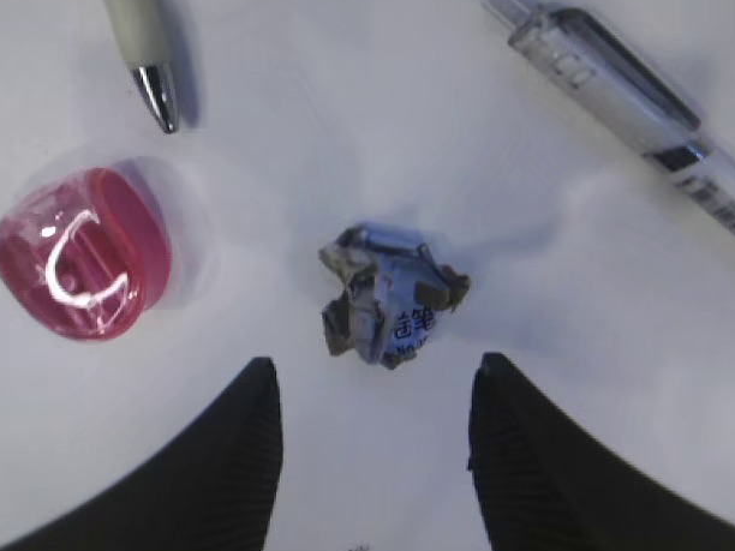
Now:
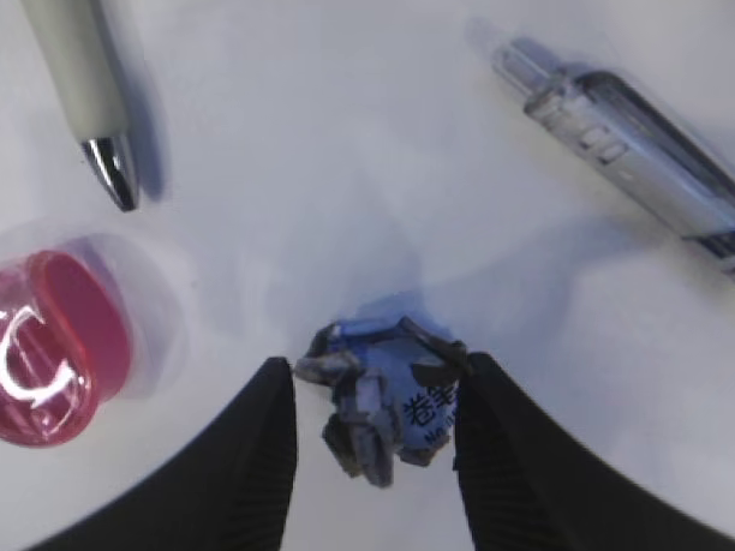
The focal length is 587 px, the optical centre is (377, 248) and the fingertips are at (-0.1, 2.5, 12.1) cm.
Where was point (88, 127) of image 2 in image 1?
[137, 56]
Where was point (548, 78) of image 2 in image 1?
[528, 13]
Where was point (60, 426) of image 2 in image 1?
[112, 323]
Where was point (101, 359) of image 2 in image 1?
[148, 267]
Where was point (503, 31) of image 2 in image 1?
out of view
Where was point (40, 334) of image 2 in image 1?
[97, 241]
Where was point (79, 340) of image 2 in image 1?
[132, 244]
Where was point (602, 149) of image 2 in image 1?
[572, 75]
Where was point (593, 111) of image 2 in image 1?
[566, 41]
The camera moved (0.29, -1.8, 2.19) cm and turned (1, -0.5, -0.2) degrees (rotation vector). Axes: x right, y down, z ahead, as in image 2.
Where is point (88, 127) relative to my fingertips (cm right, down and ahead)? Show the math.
Same point in image 1: (137, 56)
Lens distortion: small
Corrected for the turn = (137, 56) rotated by (-1, 0.5, 0.2) degrees = (145, 67)
Parallax in y = 67 − 127 = -60 px
Pixels from centre = 67 − 248 = -181 px
Depth = (focal length × move down − pixels from centre × move ahead) / parallax = (587 × (-1.8) − (-181) × 2.19) / (-60) = (-1056.6 − (-396.39)) / (-60) = -660.21 / (-60) = 11.0 cm
Right of the camera = (x − centre x) × depth / focal length = (88 − 377) × 11.0 / 587 = -5.4 cm
Down from the camera = (y − centre y) × depth / focal length = (127 − 248) × 11.0 / 587 = -2.3 cm
Offset = (right, down, depth) − fingertips = (-5.4, -2.3, 11.0) − (-0.1, 2.5, 12.1) = (-5.3, -4.8, -1.1) cm
Between the fingers? no
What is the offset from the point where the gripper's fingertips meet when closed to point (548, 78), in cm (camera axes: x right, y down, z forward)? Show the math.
Same point in image 1: (528, 13)
Lens distortion: small
Corrected for the turn = (528, 13) rotated by (-1, 0.5, 0.2) degrees = (533, 25)
Parallax in y = 25 − 78 = -53 px
Pixels from centre = 25 − 248 = -223 px
Depth = (focal length × move down − pixels from centre × move ahead) / parallax = (587 × (-1.8) − (-223) × 2.19) / (-53) = (-1056.6 − (-488.37)) / (-53) = -568.23 / (-53) = 10.7 cm
Right of the camera = (x − centre x) × depth / focal length = (548 − 377) × 10.7 / 587 = 3.1 cm
Down from the camera = (y − centre y) × depth / focal length = (78 − 248) × 10.7 / 587 = -3.1 cm
Offset = (right, down, depth) − fingertips = (3.1, -3.1, 10.7) − (-0.1, 2.5, 12.1) = (3.2, -5.6, -1.4) cm
Between the fingers? no
